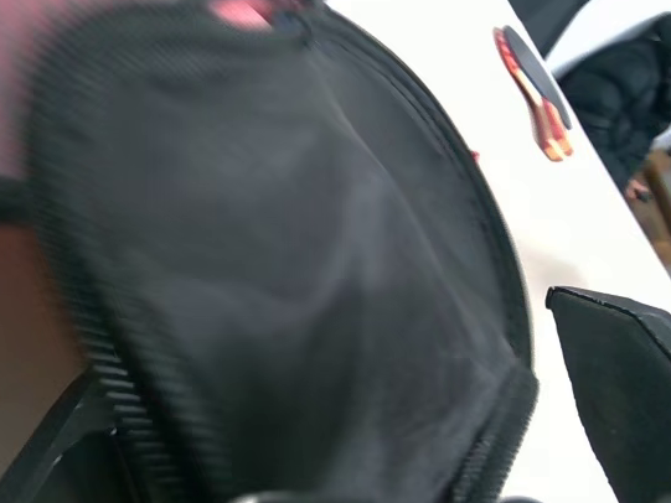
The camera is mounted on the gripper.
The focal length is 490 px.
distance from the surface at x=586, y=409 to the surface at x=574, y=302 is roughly 2.1 cm
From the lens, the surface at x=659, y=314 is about 7.8 cm away.
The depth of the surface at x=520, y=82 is 54.1 cm.
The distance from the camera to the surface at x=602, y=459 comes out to 8.2 cm.
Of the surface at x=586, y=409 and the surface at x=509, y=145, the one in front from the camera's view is the surface at x=586, y=409.
